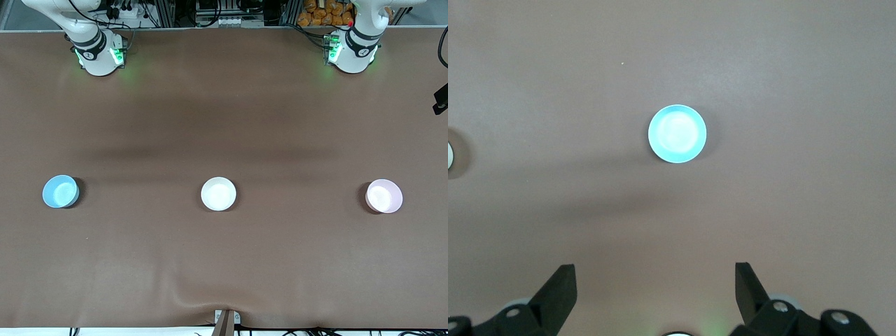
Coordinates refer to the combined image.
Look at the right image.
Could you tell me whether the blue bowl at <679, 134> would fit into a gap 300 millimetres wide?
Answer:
yes
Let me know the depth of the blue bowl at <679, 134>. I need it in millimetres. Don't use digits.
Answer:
five hundred ninety-four millimetres
